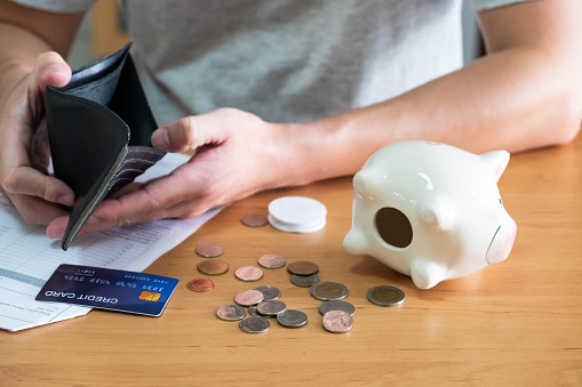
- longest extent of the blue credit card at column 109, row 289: 8 cm
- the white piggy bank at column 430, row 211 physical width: 9 cm
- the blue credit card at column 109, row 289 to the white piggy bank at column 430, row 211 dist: 21 cm
